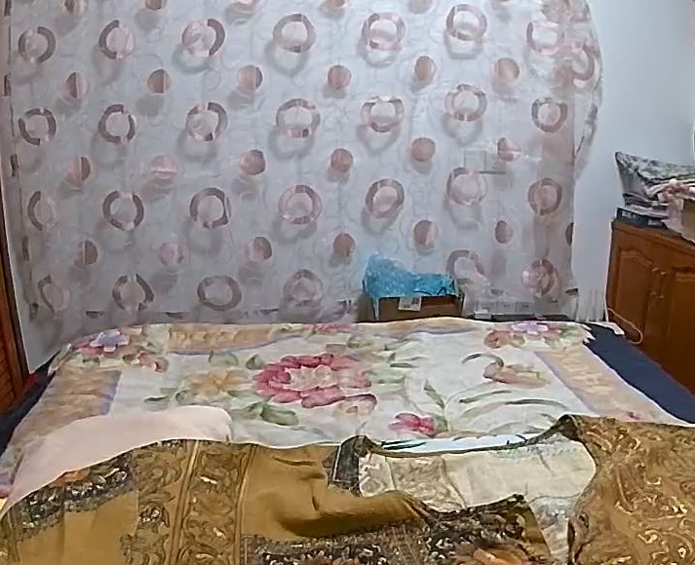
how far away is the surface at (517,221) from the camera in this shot ~7.3 ft
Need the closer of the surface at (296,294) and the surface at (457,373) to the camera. The surface at (457,373)
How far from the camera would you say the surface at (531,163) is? ~7.2 ft
